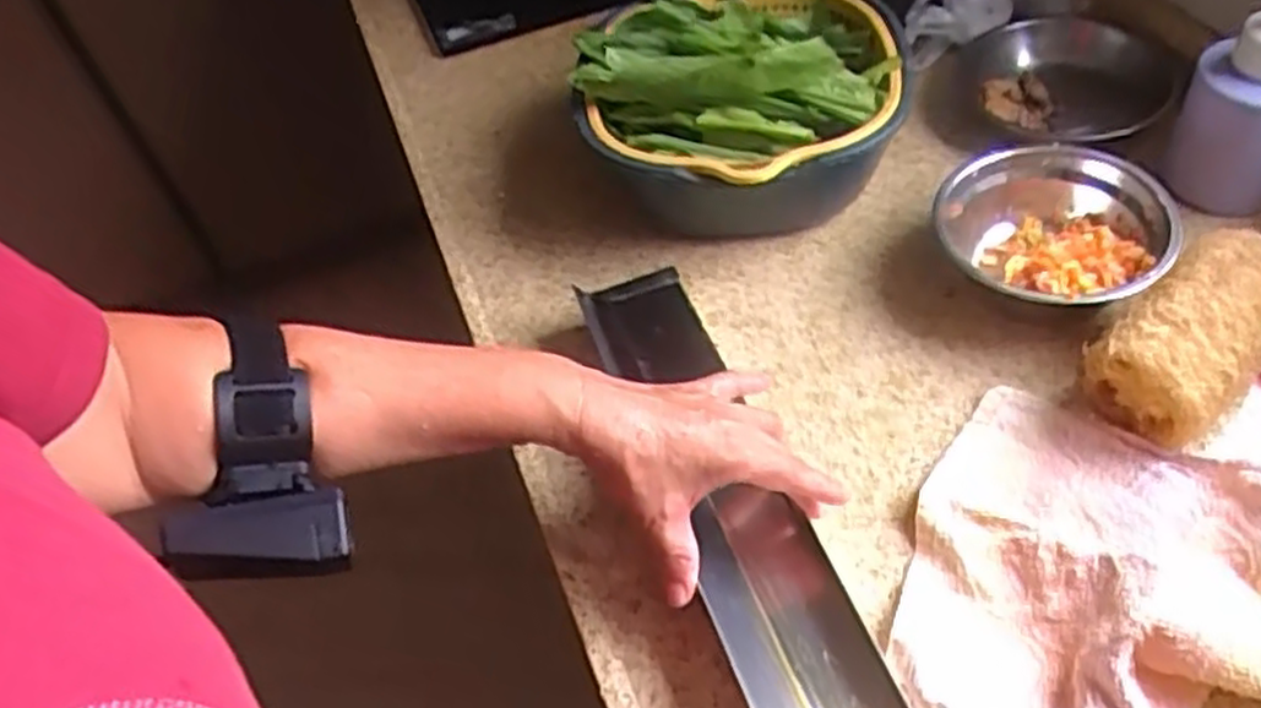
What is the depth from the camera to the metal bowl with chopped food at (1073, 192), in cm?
62.7
